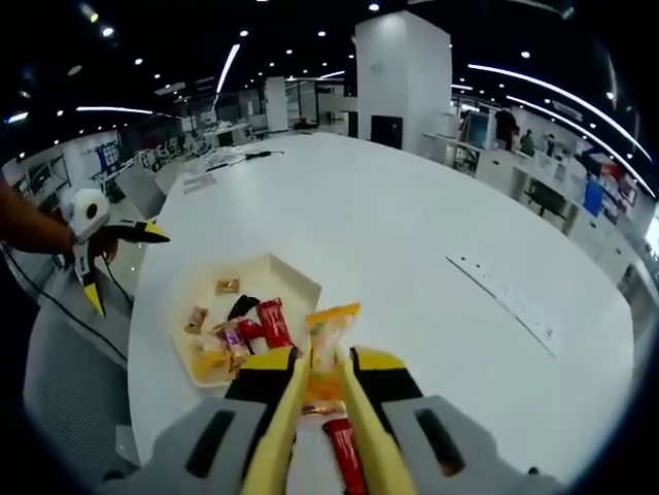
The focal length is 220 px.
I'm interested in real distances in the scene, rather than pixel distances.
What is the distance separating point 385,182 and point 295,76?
6762mm

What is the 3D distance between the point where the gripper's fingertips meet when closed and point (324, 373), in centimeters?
2.6

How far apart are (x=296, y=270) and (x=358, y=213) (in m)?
0.255

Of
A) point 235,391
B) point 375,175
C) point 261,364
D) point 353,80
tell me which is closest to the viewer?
point 235,391

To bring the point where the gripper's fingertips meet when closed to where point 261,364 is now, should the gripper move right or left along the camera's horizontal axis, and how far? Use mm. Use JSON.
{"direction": "left", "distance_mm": 40}

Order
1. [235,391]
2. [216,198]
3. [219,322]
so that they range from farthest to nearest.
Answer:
1. [216,198]
2. [219,322]
3. [235,391]

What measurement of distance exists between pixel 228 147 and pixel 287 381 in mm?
1493

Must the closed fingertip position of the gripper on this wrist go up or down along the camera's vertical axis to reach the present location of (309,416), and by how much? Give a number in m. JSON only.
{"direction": "down", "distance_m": 0.113}

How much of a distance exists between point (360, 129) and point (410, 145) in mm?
924

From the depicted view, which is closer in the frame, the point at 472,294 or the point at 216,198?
the point at 472,294

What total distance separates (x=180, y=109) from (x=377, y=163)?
6.810m

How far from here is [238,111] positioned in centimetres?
501.7

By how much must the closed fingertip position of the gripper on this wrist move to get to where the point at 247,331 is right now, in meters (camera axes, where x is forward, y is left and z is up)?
(0.109, 0.105, -0.038)

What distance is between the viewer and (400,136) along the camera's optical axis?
2358 millimetres

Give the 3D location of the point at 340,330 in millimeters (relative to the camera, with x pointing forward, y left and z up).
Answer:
(137, -10, -51)

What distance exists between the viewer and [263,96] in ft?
16.557

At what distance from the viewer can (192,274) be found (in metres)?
0.352

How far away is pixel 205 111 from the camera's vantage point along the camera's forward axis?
463.0 cm

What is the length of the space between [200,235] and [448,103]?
3561 mm

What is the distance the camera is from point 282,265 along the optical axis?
323 millimetres

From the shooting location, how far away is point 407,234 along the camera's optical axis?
0.427 meters

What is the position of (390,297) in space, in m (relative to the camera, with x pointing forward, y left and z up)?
(0.304, -0.095, -0.064)

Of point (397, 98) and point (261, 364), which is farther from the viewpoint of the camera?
point (397, 98)

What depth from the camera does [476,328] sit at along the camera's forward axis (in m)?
0.242

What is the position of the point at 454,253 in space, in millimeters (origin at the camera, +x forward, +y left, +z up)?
(374, -254, 1)

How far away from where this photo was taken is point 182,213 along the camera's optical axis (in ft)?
1.845

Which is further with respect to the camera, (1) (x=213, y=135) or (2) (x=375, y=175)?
(1) (x=213, y=135)
